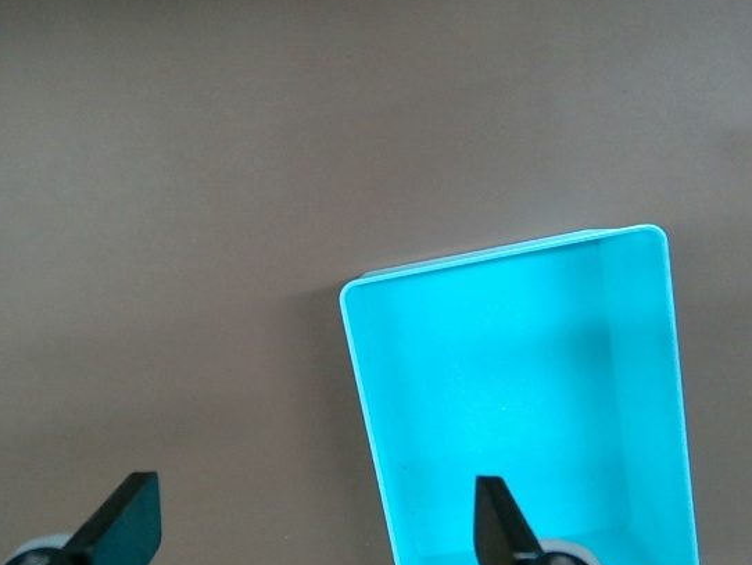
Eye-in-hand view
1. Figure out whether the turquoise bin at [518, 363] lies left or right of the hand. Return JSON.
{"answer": "right"}
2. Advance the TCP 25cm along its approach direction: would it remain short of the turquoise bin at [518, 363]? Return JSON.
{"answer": true}
